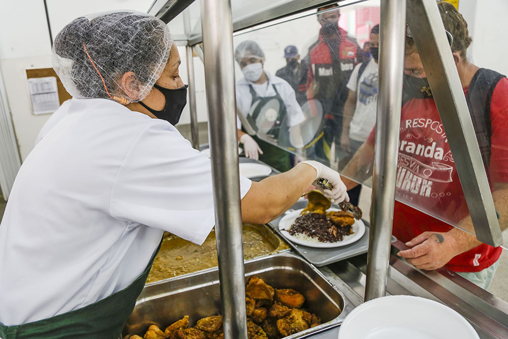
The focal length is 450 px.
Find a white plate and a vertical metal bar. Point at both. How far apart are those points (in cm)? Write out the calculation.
White plate: at (344, 242), depth ≈ 126.8 cm
Vertical metal bar: at (191, 82), depth ≈ 209.9 cm
Difference in the image plane ≈ 82.5 cm
Depth difference = 209.9 - 126.8 = 83.1 cm
Distance = √(difference in the image plane² + depth difference²) = √(82.5² + 83.1²) = 117.1 cm
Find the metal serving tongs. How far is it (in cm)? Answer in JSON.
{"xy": [343, 204], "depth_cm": 134.5}
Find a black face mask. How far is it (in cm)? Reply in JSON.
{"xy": [170, 104], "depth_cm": 106.6}
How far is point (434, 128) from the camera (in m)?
1.142
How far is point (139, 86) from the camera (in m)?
1.013
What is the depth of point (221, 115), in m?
0.660
